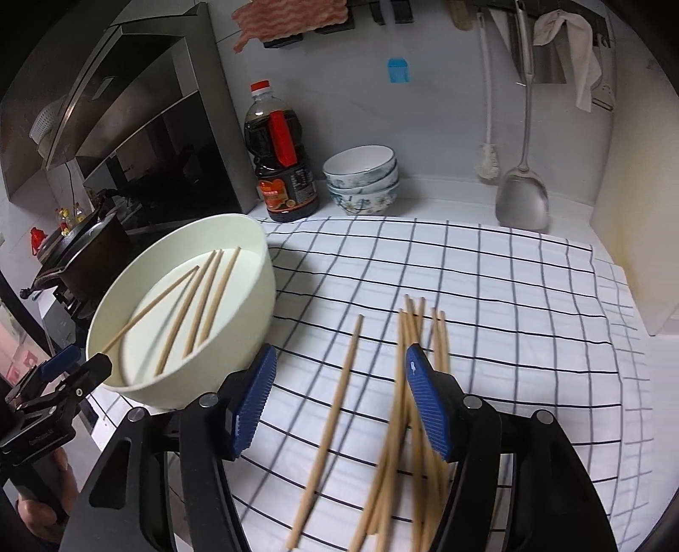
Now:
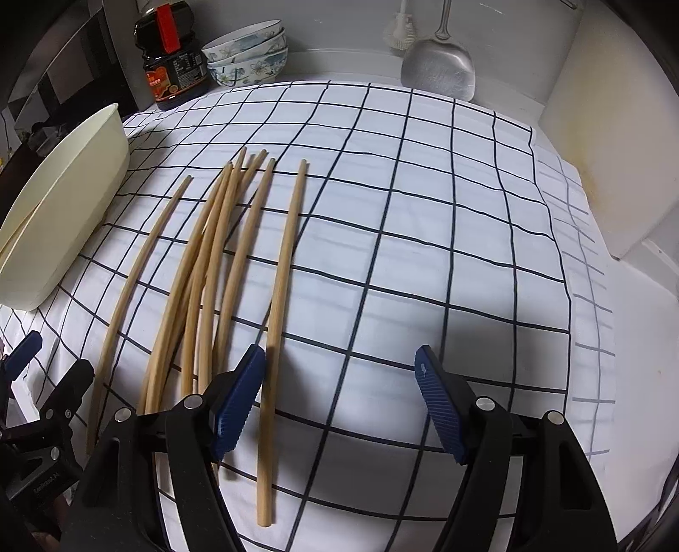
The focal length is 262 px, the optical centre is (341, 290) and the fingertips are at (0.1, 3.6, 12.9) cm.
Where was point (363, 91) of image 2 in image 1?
[475, 233]
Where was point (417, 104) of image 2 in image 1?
[516, 243]
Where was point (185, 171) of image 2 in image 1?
[352, 308]
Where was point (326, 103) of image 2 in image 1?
[452, 247]
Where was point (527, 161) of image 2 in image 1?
[591, 280]
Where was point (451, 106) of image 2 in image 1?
[537, 242]
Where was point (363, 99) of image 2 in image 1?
[478, 243]
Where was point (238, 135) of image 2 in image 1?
[388, 275]
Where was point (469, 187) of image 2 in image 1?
[559, 319]
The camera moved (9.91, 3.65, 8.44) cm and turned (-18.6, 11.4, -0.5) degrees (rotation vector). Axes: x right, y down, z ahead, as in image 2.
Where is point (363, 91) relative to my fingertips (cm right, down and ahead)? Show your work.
In image 1: (475, 233)
Lens distortion: too large to triangulate
Estimated depth ≈ 22.1 cm
Right of the camera ≈ 2.4 cm
Down from the camera ≈ -21.4 cm
From the fingertips = (right, down, depth) - fingertips = (2.4, -21.4, 22.1) - (0.1, 3.6, 12.9) = (2.3, -25.0, 9.2) cm
Between the fingers? no
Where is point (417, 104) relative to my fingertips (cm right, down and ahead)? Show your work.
In image 1: (516, 243)
Lens distortion: too large to triangulate
Estimated depth ≈ 21.4 cm
Right of the camera ≈ 8.0 cm
Down from the camera ≈ -19.4 cm
From the fingertips = (right, down, depth) - fingertips = (8.0, -19.4, 21.4) - (0.1, 3.6, 12.9) = (7.9, -23.0, 8.5) cm
Between the fingers? no
